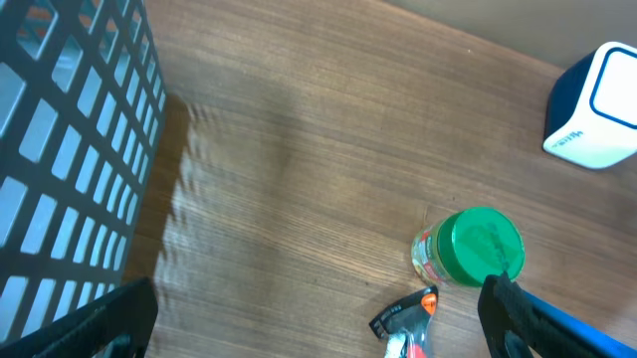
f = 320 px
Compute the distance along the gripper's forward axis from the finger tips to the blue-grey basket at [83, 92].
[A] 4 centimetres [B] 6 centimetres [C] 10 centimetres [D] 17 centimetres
[C]
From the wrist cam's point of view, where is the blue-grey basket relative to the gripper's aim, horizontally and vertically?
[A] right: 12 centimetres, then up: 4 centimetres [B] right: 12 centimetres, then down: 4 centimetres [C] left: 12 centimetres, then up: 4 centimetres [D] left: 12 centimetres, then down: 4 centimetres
[C]
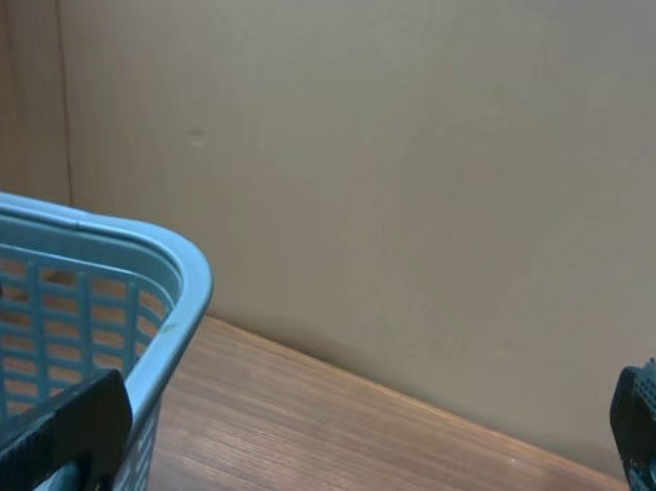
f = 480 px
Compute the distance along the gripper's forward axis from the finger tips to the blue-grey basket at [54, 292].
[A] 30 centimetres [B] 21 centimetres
[B]
